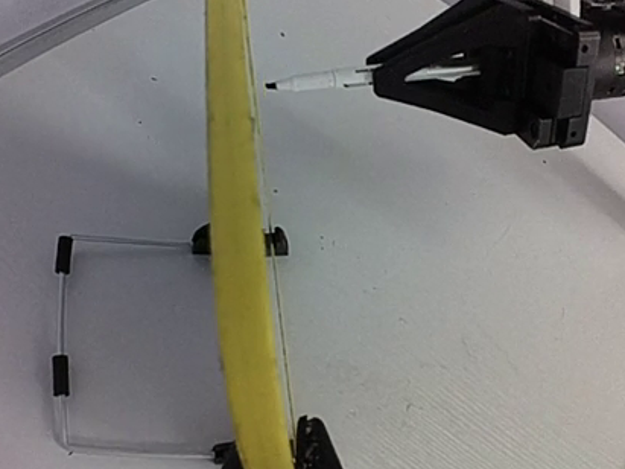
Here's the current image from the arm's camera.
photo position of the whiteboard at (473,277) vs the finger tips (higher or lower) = higher
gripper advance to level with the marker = 0.188 m
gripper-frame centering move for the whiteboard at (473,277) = 0.170 m to the right, then 0.191 m down
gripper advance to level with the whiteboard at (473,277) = 0.301 m
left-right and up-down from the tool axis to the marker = 0.026 m to the right, then 0.021 m up
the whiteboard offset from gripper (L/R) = 0.170 m to the right
